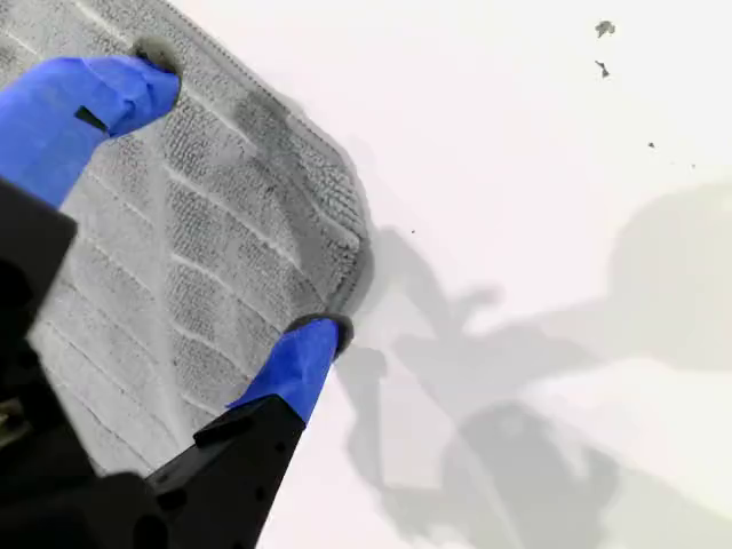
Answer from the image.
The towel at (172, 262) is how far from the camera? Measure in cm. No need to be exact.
19 cm.

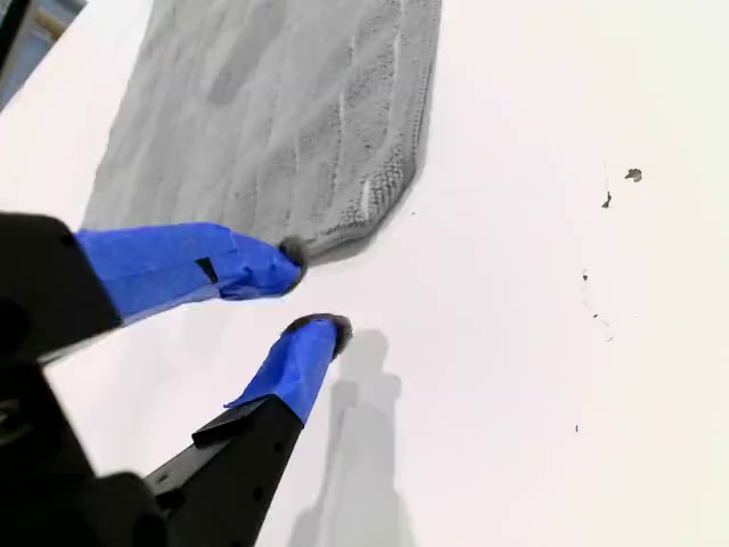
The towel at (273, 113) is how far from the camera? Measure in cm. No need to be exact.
24 cm.

